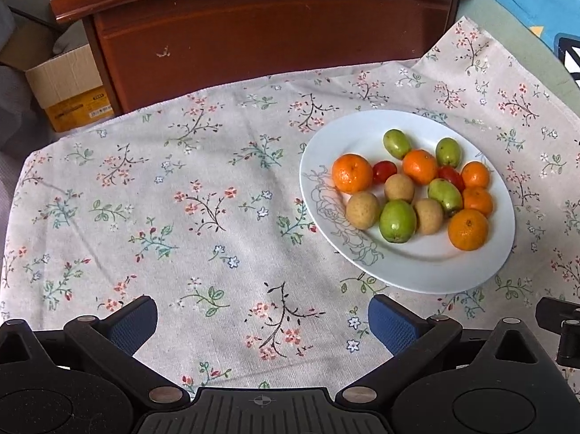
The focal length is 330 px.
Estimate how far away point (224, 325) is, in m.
0.217
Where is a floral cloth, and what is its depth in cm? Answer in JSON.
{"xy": [175, 201], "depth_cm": 28.2}
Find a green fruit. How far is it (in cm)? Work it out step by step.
Pixel: (399, 221)
Edges: (398, 199), (398, 243)
Size in the image = 243 - 199 = 44 px
True size: about 3.2 cm
Depth = focal length * true size / size in the image = 330 * 3.2 / 44 = 24.0 cm
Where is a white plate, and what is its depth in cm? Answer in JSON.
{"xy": [429, 265], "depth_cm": 22.8}
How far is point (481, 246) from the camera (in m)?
0.232
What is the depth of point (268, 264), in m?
0.242
